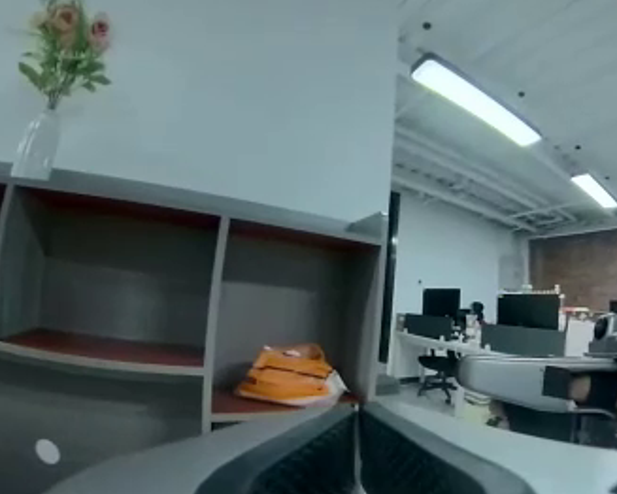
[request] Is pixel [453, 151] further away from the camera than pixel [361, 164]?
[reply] yes
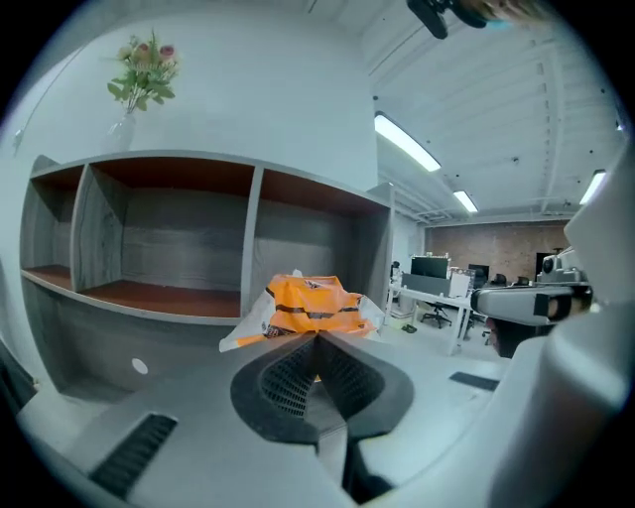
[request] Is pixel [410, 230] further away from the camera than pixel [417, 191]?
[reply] yes
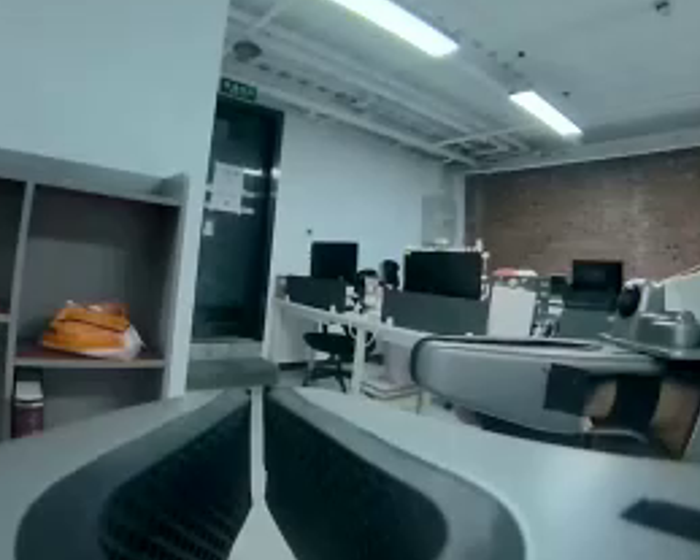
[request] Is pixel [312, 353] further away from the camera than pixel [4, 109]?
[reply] yes
